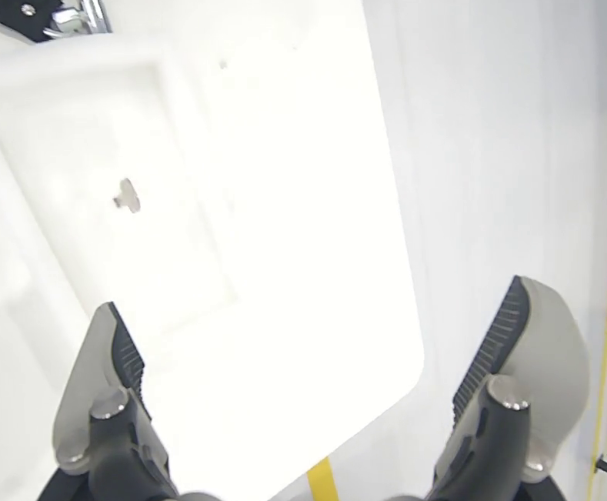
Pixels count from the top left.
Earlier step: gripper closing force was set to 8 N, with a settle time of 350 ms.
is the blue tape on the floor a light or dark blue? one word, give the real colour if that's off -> Yellow
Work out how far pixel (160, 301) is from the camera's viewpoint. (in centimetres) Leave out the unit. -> 34.0
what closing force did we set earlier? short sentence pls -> The closing force was set to 8 N.
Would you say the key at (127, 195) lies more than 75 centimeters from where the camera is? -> nope
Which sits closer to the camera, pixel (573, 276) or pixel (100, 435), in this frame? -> pixel (100, 435)
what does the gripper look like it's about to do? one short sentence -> It looks set to pick up the small metal piece from the tray.
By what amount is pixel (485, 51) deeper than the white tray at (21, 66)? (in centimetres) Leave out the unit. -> 130.1
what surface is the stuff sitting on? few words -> A white tabletop
